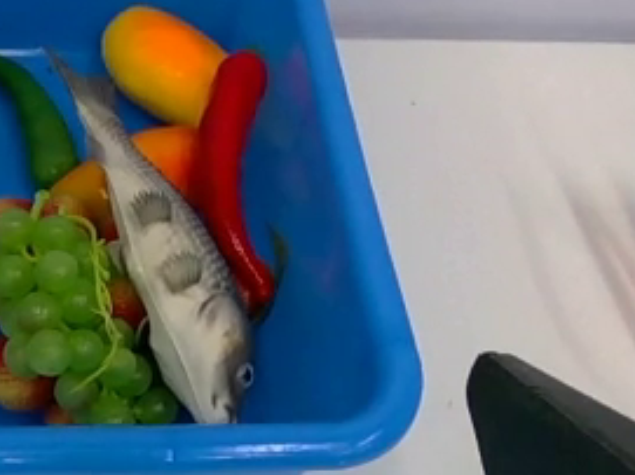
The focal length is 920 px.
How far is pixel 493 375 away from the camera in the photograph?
0.482 ft

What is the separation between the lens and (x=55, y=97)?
23.43 inches

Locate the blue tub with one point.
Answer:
(174, 448)

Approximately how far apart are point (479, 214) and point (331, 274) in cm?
21.6

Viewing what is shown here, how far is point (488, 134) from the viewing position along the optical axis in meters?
0.658

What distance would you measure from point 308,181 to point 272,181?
52 mm

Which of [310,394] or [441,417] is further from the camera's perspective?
[441,417]

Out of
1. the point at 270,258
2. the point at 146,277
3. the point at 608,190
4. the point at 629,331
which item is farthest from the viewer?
the point at 608,190

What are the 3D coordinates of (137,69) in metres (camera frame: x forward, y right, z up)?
(0.559, -0.112, 0.104)

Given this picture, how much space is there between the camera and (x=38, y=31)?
23.76 inches

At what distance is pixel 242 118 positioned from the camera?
0.508 metres

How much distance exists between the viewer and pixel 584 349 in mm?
550

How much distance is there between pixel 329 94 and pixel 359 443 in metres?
0.192

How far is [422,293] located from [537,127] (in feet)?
0.625

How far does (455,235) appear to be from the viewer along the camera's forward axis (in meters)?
0.589

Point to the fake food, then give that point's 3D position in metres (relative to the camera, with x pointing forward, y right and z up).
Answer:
(174, 281), at (0.395, -0.063, -0.019)

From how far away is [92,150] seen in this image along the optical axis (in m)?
0.434

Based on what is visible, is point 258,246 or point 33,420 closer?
point 33,420

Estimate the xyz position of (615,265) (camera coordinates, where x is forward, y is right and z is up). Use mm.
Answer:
(600, 187, -18)
